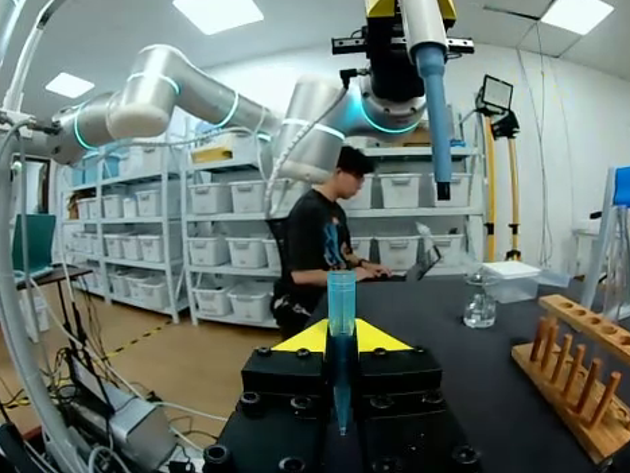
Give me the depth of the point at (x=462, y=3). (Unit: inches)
57.9 in.
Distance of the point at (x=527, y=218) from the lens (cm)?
205.7 cm.
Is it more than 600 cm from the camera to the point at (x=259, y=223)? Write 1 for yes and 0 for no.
0
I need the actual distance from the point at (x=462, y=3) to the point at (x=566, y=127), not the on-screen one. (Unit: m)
1.642 m.
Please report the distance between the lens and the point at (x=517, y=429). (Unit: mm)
168 mm.
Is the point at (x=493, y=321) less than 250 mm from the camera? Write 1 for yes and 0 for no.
0
